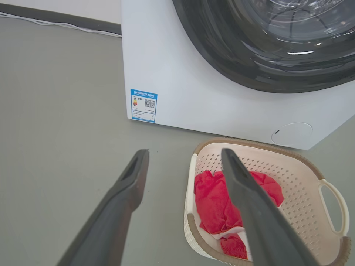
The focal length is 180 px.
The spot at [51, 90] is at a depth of 619 millimeters.
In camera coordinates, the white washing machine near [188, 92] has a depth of 499 millimeters.
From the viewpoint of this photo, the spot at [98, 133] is 554 millimeters away.
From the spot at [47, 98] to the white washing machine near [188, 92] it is 461 millimeters.
